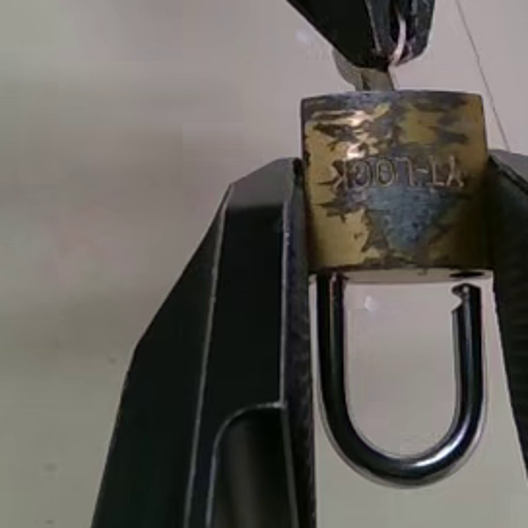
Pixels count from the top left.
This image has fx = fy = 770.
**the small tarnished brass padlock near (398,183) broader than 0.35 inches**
yes

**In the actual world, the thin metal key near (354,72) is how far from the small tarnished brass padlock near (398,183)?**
~0.7 inches

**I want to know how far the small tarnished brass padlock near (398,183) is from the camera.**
About 3.7 inches from the camera.

